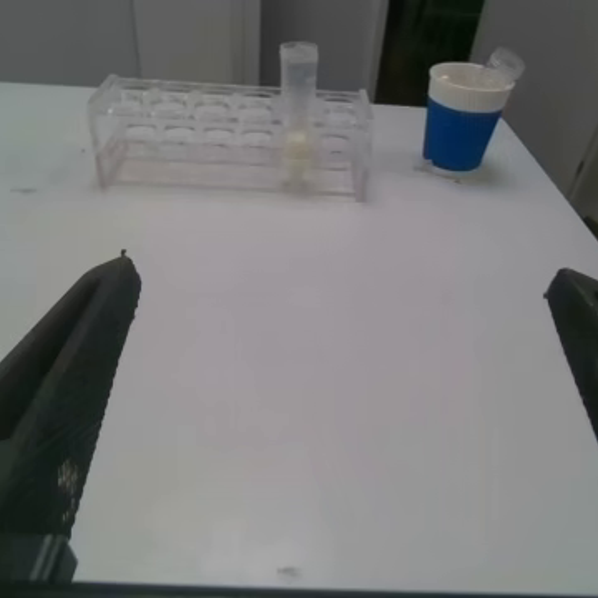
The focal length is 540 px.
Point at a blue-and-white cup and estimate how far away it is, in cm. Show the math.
Pixel: (470, 88)
Edges: (462, 172), (474, 63)
Size in the image = √((474 − 462)² + (172 − 63)²) = 110 px
Real size ≈ 10.3 cm
Distance = focal length × real size / size in the image = 540 × 10.3 / 110 = 50.6 cm
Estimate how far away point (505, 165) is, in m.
0.56
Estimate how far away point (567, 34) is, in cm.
140.2
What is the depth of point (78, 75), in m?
1.35
